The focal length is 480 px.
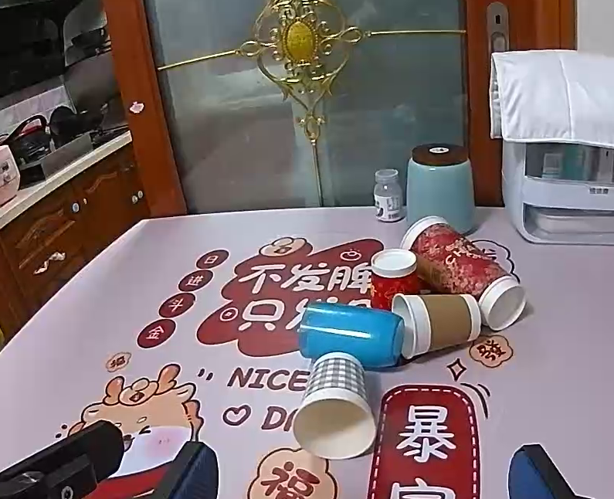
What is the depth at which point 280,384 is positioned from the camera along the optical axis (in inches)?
19.93

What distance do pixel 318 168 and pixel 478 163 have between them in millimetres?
316

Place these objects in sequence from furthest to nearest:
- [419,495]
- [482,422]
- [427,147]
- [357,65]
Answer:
[357,65] → [427,147] → [482,422] → [419,495]

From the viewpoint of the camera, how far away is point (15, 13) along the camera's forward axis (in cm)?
175.4

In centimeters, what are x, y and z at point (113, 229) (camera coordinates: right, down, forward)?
(-87.1, -11.7, 201.5)

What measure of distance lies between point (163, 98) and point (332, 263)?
1.761ft

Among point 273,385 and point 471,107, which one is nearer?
point 273,385

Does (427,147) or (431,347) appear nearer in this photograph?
(431,347)

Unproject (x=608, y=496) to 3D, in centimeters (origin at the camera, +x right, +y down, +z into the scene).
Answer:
(25.6, 20.3, 30.3)

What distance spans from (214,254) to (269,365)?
33.7cm

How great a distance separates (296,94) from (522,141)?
1.483 ft

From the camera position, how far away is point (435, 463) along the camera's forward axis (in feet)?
1.240

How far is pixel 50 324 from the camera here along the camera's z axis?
71.8cm

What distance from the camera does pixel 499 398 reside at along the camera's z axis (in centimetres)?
43.1

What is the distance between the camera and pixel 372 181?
94.6 cm

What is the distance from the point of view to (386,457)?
0.393m

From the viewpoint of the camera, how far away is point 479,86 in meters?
0.773

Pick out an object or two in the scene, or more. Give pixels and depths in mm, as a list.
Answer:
- blue cup (352, 336): 480 mm
- brown cup (439, 322): 478 mm
- checked cup (339, 405): 390 mm
- long red patterned cup (459, 264): 546 mm
- small red cup (393, 278): 539 mm
